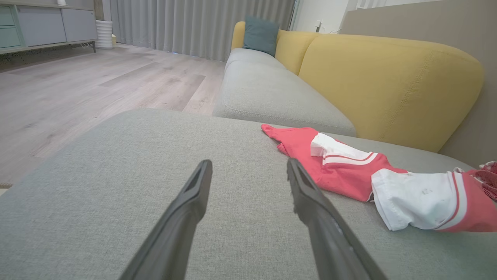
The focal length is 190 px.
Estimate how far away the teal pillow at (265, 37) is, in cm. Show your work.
Actual span ≈ 42.6 cm
Edge pixels: (245, 32), (276, 40)
Span in the image = √((276 - 245)² + (40 - 32)²) = 32 px
Distance = focal length · actual span / span in the image = 190 · 42.6 / 32 = 252.9 cm
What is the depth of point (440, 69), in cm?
55.9
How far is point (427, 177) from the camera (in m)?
0.263
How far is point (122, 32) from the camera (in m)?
3.182
